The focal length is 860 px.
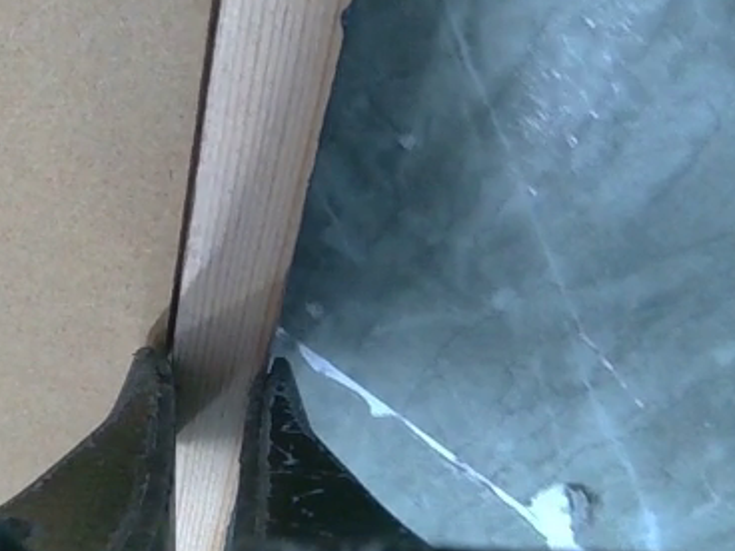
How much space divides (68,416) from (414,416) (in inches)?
2.60

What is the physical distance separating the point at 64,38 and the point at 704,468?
130 mm

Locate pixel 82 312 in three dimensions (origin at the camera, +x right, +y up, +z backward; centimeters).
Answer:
(-4.9, -0.6, -14.5)

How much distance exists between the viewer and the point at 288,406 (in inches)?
4.57

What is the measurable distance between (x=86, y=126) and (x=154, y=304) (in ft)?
0.11

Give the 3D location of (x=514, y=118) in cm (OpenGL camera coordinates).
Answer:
(2.0, 2.2, -12.6)

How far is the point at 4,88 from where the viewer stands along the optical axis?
119 mm

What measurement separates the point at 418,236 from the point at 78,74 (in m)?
0.06

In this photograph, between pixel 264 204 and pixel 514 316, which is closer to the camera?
pixel 264 204

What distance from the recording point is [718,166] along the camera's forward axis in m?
0.13

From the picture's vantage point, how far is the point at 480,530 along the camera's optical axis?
0.18 meters

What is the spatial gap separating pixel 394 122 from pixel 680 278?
0.05m

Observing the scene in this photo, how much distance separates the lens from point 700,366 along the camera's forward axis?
0.15 m

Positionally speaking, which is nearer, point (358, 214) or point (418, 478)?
point (358, 214)

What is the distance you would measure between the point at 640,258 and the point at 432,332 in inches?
1.39

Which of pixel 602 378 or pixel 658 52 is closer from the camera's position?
pixel 658 52

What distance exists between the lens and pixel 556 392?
15.5 centimetres

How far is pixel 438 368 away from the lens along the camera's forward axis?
0.15 meters

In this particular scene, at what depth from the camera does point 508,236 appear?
137 millimetres

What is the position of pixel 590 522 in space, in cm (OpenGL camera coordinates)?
(4.3, -4.8, -17.4)

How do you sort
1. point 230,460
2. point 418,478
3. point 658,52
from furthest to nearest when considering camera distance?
point 418,478 > point 658,52 > point 230,460

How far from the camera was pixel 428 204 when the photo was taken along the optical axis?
0.14 m

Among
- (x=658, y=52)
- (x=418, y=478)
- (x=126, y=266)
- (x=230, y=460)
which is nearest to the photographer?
(x=230, y=460)
